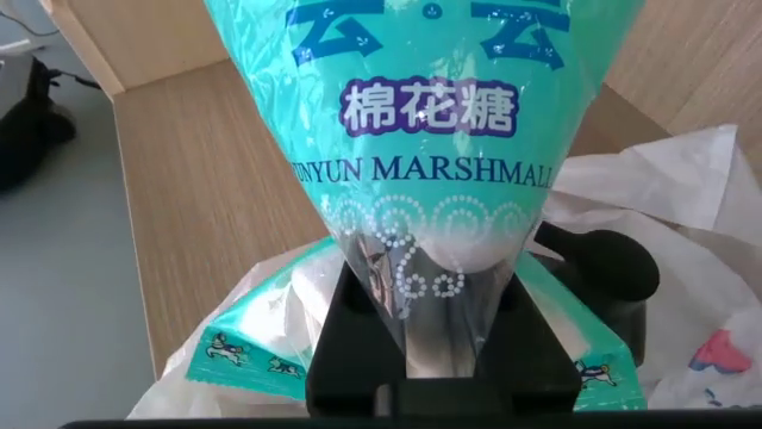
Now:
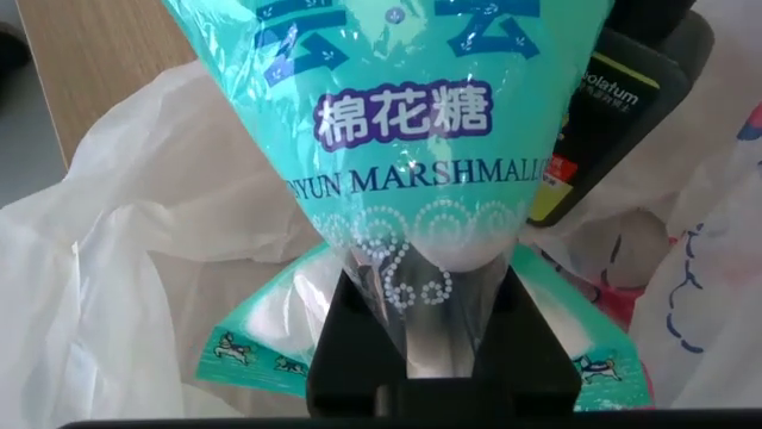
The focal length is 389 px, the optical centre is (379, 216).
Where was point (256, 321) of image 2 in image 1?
moved
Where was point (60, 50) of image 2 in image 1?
[150, 195]
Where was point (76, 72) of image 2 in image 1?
[161, 216]
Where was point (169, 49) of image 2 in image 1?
[240, 206]
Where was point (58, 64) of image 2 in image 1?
[147, 208]
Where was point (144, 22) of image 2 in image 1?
[222, 179]
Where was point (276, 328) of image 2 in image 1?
moved
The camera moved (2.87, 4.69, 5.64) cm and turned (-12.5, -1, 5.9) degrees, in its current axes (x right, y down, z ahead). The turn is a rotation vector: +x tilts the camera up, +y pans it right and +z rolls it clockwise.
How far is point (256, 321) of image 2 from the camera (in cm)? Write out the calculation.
In image 1: it moved, so can't triangulate
Estimated depth ≈ 10.1 cm
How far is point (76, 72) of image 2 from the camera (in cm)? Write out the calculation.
In image 1: (161, 216)
Lens distortion: small
With the camera's turn undone = (161, 216) rotated by (12.5, 1, -5.9) degrees = (163, 153)
Parallax in x = 163 - 76 = 87 px
Pixels from centre = 163 - 379 = -216 px
Depth = (focal length · move right - pixels from centre · move ahead) / parallax = (389 · 2.87 - (-216) · 5.64) / 87 = (1116.43 - (-1218.24)) / 87 = 2334.67 / 87 = 26.8 cm
